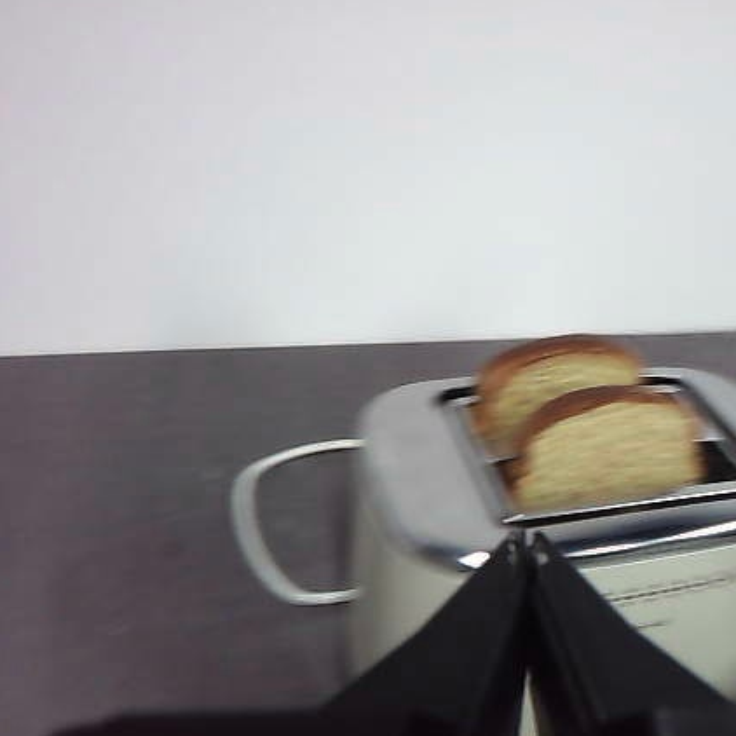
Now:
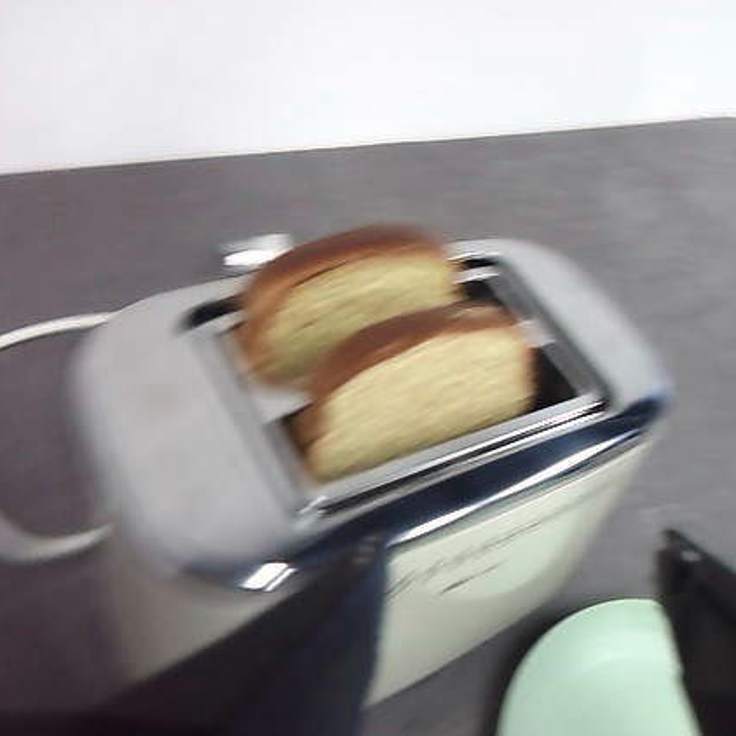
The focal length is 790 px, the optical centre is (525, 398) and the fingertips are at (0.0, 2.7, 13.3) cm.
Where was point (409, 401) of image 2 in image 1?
[594, 457]
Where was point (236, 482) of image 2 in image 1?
[459, 496]
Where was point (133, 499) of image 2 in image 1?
[389, 498]
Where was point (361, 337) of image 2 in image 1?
[559, 401]
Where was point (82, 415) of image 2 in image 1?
[360, 446]
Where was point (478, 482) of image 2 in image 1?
[647, 524]
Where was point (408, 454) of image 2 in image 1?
[592, 502]
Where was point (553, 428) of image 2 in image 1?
[718, 497]
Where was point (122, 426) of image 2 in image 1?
[386, 453]
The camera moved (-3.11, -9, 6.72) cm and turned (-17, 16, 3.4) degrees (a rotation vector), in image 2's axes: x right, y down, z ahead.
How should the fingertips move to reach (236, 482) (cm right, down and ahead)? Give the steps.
Match in image 1: (459, 496)
Lens distortion: small
Corrected for the turn = (459, 496) rotated by (17, -16, -3.4) degrees = (222, 268)
Disparity in y = 268 - 482 = -214 px
Pixels from centre = 268 - 398 = -130 px
Depth = (focal length · move down - pixels from centre · move ahead) / disparity = (790 · (-9) - (-130) · 6.72) / (-214) = (-7110 - (-873.6)) / (-214) = -6236.4 / (-214) = 29.1 cm
Right of the camera = (x - centre x) · depth / focal length = (236 - 525) · 29.1 / 790 = -10.6 cm
Down from the camera = (y - centre y) · depth / focal length = (482 - 398) · 29.1 / 790 = 3.1 cm
Offset = (right, down, depth) - fingertips = (-10.6, 3.1, 29.1) - (0.0, 2.7, 13.3) = (-10.6, 0.4, 15.8) cm
Would closing now pinch that exact spot? no
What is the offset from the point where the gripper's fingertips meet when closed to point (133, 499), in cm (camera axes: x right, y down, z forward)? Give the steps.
Match in image 1: (389, 498)
Lens distortion: small
Corrected for the turn = (389, 498) rotated by (17, -16, -3.4) degrees = (140, 274)
Disparity in y = 274 - 499 = -225 px
Pixels from centre = 274 - 398 = -124 px
Depth = (focal length · move down - pixels from centre · move ahead) / disparity = (790 · (-9) - (-124) · 6.72) / (-225) = (-7110 - (-833.28)) / (-225) = -6276.72 / (-225) = 27.9 cm
Right of the camera ≈ -13.7 cm
Down from the camera ≈ 3.5 cm
Offset = (right, down, depth) - fingertips = (-13.7, 3.5, 27.9) - (0.0, 2.7, 13.3) = (-13.7, 0.8, 14.6) cm
Would closing now pinch that exact spot? no
